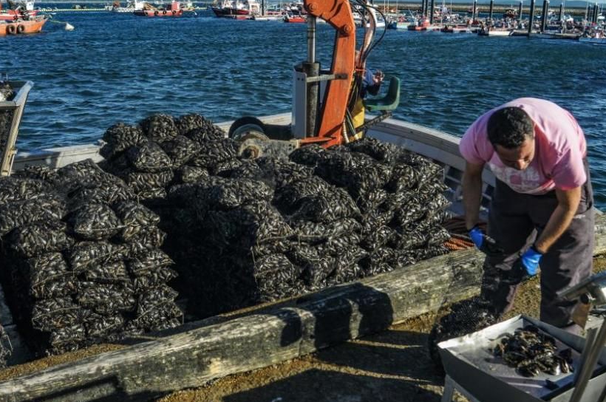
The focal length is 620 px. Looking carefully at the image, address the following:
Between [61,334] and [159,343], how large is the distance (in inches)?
57.2

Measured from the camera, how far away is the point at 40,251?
4.60 meters

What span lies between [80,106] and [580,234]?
78.5 ft

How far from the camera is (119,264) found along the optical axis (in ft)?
16.1

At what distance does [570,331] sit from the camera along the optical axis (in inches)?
153

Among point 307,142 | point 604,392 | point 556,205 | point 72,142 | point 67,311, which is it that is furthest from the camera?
point 72,142

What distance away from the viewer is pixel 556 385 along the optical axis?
3.23m

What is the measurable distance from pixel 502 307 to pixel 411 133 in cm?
624

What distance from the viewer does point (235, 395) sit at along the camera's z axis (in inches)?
144

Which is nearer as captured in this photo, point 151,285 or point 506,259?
point 506,259

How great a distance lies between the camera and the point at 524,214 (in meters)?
3.92

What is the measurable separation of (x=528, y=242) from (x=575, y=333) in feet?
2.05

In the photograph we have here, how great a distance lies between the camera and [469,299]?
4.15 metres

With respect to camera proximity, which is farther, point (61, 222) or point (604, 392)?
point (61, 222)

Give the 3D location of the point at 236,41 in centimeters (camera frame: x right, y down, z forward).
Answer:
(-745, -1801, 6898)

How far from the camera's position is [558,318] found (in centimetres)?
389

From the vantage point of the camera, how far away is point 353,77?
8905 millimetres

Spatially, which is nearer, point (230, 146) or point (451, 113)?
point (230, 146)

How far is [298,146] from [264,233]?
387 centimetres

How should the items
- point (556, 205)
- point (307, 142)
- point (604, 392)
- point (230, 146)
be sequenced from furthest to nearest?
1. point (307, 142)
2. point (230, 146)
3. point (556, 205)
4. point (604, 392)

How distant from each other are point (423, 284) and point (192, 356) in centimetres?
180

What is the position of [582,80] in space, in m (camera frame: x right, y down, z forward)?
(18.86, -8.10, 41.76)

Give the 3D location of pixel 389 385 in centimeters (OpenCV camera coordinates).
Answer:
(53, 113, 379)
